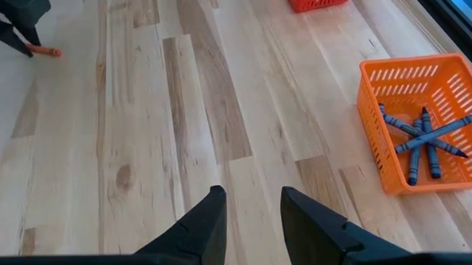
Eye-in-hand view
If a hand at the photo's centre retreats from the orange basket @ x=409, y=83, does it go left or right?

left

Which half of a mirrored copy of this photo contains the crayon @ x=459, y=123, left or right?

left

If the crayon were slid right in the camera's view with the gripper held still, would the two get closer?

no

